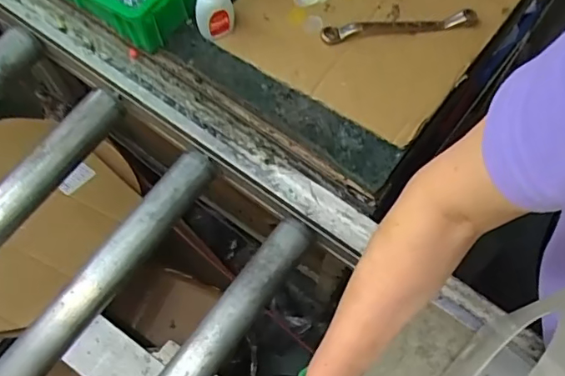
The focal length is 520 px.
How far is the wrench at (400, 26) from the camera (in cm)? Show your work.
Opposite edges: (320, 36), (478, 17)
Actual size across the view: about 19.4 cm
Apparent size = sqrt((478 - 320)^2 + (36 - 17)^2) = 159 px
Distance = focal length * actual size / apparent size = 520 * 19.4 / 159 = 63.4 cm
